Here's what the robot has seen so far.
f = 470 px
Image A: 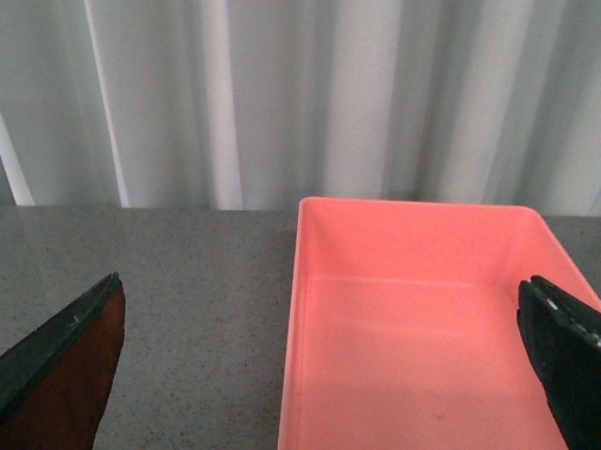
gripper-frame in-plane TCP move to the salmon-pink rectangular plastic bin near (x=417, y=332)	136 millimetres to the right / 302 millimetres down.
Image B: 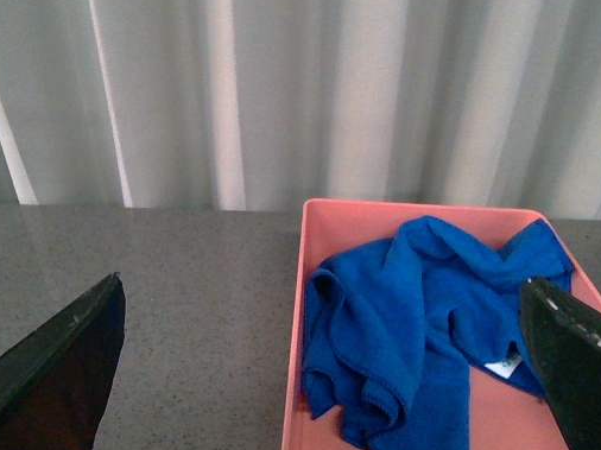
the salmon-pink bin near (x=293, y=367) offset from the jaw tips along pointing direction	140 millimetres.
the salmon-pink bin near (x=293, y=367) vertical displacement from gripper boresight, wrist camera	201 millimetres down.
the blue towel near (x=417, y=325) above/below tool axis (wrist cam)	246 millimetres down.
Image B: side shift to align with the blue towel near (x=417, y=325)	117 millimetres to the right.
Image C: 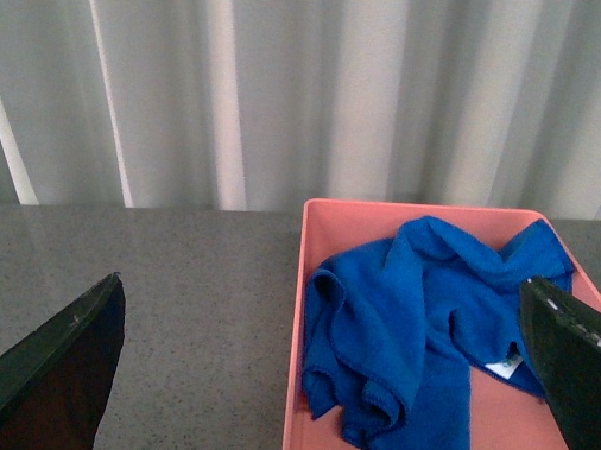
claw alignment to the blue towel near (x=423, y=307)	126 millimetres to the right / 243 millimetres down.
